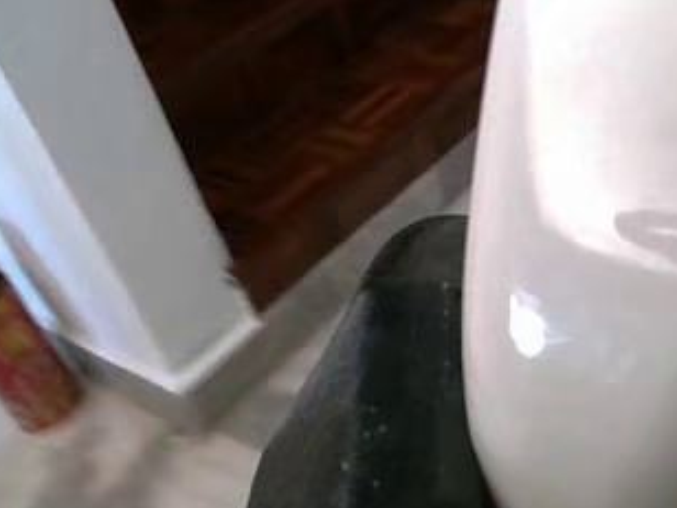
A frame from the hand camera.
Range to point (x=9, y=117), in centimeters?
About 99.3cm from the camera.

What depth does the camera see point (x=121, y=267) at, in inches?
Roughly 42.8in.

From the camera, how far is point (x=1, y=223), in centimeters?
Somewhere near 124.6cm.

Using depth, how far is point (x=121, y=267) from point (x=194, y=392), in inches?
roughly 8.0in

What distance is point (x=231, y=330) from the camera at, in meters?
Close to 1.230m.

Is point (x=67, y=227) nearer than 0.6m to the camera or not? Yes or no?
No

